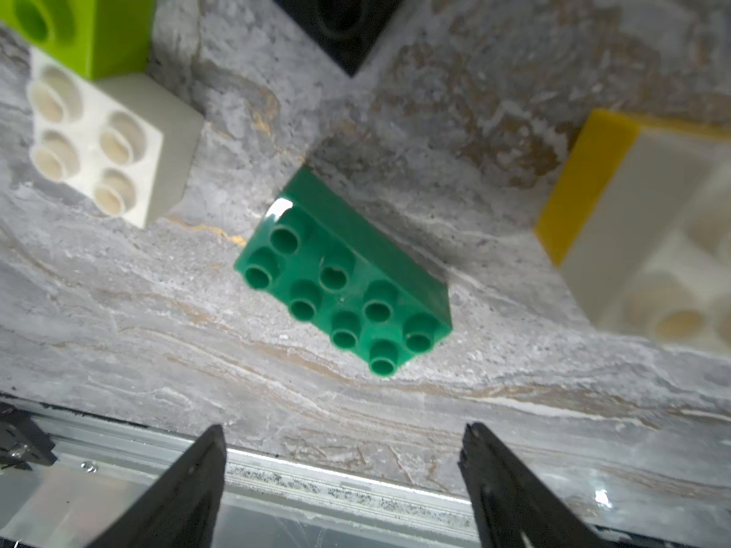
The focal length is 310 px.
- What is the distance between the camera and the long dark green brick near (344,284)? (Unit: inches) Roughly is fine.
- 3 in
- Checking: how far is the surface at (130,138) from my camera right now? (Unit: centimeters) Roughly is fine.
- 7 cm
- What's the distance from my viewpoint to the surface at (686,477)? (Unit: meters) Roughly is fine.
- 0.15 m
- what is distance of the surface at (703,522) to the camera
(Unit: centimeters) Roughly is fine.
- 17 cm
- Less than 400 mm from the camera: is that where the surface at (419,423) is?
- Yep
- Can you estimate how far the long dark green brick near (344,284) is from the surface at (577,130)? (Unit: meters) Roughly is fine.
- 0.07 m
